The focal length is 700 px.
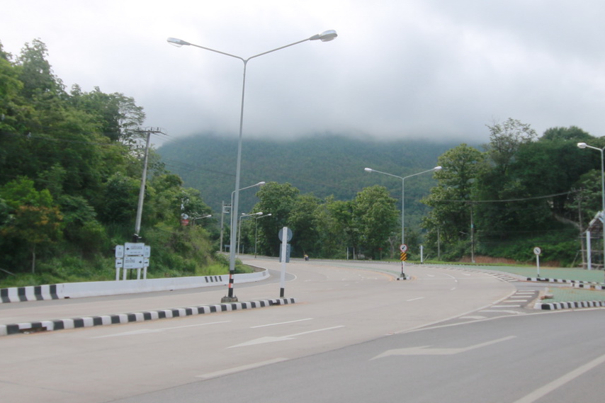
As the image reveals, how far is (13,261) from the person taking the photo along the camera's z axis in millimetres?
33819

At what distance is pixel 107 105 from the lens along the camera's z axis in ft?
183

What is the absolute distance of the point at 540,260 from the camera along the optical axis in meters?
67.9

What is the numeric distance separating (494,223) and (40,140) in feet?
162

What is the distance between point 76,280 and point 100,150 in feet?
36.7

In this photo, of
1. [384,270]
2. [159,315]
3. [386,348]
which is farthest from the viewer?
[384,270]

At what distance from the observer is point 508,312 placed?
2148 centimetres

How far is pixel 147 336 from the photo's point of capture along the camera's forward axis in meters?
14.8

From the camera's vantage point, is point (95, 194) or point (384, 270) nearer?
point (95, 194)

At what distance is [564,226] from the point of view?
69207 mm

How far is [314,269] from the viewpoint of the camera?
209 feet

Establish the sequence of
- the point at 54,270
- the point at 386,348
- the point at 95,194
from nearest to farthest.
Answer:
the point at 386,348, the point at 54,270, the point at 95,194

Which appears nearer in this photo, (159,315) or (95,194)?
(159,315)

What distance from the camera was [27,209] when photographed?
3161 cm

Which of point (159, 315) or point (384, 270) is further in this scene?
point (384, 270)

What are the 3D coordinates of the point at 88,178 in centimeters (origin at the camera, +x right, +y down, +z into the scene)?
(-1327, -150, 4332)

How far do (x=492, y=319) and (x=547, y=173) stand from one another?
54770 millimetres

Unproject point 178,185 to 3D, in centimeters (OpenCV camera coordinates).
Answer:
(-973, -134, 5464)

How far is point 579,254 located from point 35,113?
4710 centimetres

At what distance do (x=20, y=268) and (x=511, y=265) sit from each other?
47367 millimetres

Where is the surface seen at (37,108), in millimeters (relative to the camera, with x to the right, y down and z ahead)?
(-16356, -5804, 42659)

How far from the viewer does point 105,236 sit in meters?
41.8

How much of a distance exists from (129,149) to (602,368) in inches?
1919
